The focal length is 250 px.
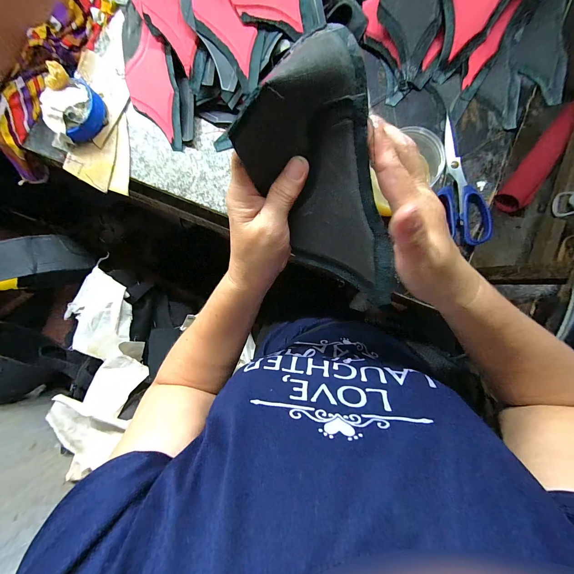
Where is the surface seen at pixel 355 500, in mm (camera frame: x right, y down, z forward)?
(40, 126, 150)

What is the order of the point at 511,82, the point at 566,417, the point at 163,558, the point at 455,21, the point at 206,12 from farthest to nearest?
the point at 511,82, the point at 455,21, the point at 206,12, the point at 566,417, the point at 163,558

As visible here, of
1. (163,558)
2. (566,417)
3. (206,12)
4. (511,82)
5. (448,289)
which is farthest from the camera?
(511,82)

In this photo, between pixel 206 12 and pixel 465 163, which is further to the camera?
pixel 465 163

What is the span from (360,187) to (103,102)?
0.386 meters

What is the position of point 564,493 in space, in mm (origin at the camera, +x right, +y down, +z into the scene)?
(191, 142, 175)

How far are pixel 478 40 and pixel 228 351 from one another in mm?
504

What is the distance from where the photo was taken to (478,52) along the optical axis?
33.6cm

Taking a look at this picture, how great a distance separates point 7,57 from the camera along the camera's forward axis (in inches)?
13.24

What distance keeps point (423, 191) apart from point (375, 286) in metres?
0.082

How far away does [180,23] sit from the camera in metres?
0.296

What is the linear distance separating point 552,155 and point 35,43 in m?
1.480

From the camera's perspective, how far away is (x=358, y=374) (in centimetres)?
25.7

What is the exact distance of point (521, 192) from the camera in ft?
3.266

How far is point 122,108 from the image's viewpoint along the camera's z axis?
1.161ft

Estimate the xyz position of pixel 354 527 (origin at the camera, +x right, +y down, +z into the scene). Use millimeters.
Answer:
(37, 130, 138)

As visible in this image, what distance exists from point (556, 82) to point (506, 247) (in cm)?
95.1

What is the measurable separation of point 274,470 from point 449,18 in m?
0.527

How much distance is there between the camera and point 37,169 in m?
0.422

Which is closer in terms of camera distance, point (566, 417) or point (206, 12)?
point (566, 417)

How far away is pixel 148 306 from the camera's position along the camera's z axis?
560 millimetres

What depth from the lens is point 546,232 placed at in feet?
2.770
